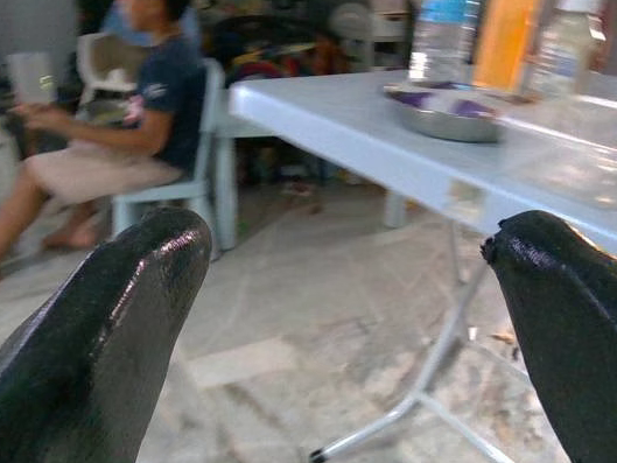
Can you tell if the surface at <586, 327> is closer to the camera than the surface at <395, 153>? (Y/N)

Y

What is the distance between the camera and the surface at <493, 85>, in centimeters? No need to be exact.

58 cm

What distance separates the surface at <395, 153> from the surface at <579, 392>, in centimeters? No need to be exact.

39 cm

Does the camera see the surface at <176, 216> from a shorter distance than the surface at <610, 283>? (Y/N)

N

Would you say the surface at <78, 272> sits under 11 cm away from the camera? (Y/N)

Y

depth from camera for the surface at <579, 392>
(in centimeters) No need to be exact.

8 cm

